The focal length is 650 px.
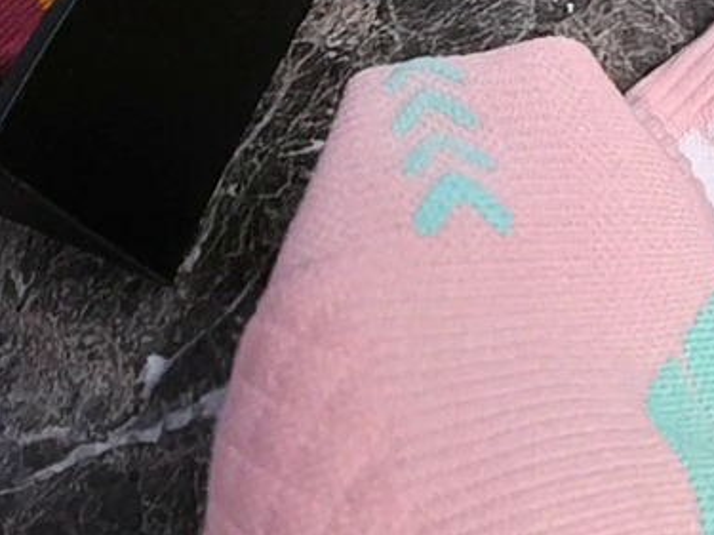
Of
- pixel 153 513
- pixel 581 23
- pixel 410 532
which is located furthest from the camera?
pixel 581 23

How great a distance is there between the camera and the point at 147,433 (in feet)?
0.50

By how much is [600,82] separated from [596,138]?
0.01 m

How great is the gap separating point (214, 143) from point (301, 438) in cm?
10.5

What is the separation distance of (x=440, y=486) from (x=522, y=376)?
0.02 meters

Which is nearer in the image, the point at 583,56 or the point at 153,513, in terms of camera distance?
the point at 583,56

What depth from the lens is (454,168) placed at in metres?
0.09

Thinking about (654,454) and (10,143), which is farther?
(10,143)

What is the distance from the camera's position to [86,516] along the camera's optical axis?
15.0cm

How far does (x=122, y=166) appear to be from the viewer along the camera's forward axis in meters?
0.13

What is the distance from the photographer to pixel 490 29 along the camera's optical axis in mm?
172

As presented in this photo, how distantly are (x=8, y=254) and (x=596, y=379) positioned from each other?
0.556 ft

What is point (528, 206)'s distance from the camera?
0.09 m

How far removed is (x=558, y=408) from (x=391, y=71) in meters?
0.06

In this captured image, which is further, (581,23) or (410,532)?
(581,23)

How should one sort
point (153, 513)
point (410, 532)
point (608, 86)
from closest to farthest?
point (410, 532) < point (608, 86) < point (153, 513)

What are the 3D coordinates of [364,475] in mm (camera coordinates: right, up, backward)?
(1, -24, -72)

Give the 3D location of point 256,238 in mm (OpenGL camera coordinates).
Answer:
(-26, 7, -165)

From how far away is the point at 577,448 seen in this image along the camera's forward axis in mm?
74

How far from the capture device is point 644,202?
93 millimetres

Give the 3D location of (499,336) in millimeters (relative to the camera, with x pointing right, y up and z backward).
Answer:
(18, -9, -81)

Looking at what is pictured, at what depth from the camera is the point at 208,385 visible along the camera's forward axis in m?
0.15
